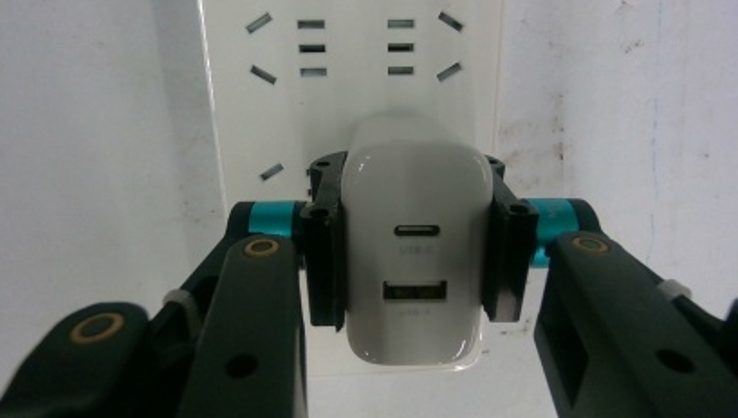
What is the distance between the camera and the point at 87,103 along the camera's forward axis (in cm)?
13.6

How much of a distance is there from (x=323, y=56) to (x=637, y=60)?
0.118 metres

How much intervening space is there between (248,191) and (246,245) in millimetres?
44

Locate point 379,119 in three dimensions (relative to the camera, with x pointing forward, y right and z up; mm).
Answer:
(111, 3, 25)

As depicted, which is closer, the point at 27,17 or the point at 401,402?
the point at 27,17

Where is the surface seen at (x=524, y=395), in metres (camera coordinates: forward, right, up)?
(0.186, 0.074, -0.089)

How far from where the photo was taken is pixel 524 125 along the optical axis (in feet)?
0.486

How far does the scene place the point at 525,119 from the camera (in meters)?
0.148

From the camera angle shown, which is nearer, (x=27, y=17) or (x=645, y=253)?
(x=27, y=17)

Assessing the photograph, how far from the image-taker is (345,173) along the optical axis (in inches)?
3.54

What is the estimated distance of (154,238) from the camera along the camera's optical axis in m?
0.152

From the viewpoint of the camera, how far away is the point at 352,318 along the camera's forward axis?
0.101m

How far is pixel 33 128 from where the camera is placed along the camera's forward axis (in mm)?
138

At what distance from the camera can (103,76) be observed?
13.4 cm

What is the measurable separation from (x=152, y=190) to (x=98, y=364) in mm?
110

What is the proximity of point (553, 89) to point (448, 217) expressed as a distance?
87 mm

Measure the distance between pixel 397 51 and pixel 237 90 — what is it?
46 mm

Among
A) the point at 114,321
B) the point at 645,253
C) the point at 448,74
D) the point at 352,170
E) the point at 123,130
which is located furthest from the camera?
the point at 645,253

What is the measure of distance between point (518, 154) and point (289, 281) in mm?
115

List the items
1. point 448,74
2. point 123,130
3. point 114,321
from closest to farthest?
point 114,321 → point 448,74 → point 123,130

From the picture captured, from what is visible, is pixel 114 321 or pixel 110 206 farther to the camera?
pixel 110 206

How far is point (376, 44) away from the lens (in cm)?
10.8

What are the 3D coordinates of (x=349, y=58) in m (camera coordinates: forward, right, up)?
(0.109, -0.005, 0.042)
